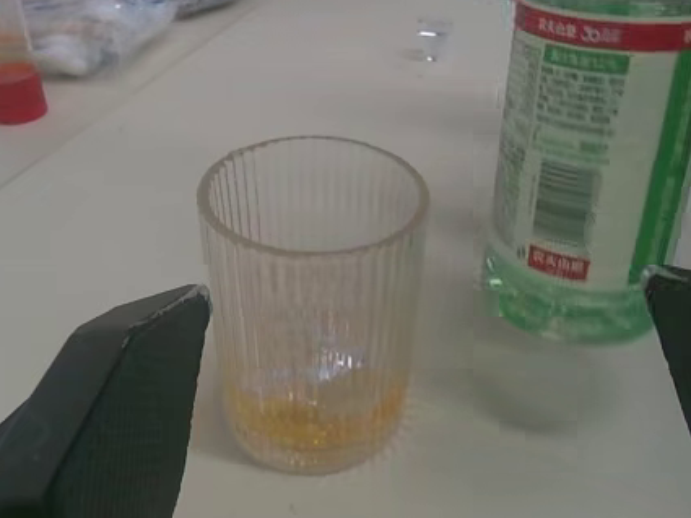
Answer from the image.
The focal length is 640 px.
Operator: Compute the depth of the point at column 117, row 424 in camera coordinates. I need it in mm.
Robot: Roughly 68 millimeters.
Operator: Report the depth value at the point at column 184, row 398. I need it in mm.
Robot: Roughly 88 millimeters.
Operator: Checking: how far is the point at column 334, row 283 from my camera right now? I need it in mm.
Robot: Roughly 178 millimeters.
Operator: So how far away from us is the point at column 449, row 473 in this picture? I need it in mm.
Robot: Roughly 215 millimeters.
Operator: The point at column 638, row 49 or the point at column 264, row 185: which one is nearer the camera?
Robot: The point at column 638, row 49.
Operator: How much distance separates the camera from the point at column 64, row 82? I need it in mm.
Robot: Roughly 471 millimeters.
